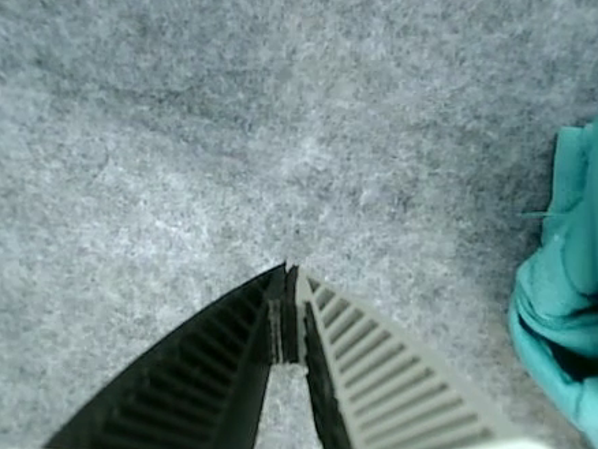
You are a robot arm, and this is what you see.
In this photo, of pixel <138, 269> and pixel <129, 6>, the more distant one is pixel <138, 269>.
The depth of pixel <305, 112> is 13.6 cm.
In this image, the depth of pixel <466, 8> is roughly 12.7 cm.
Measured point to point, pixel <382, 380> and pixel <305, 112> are 6.5 cm apart.
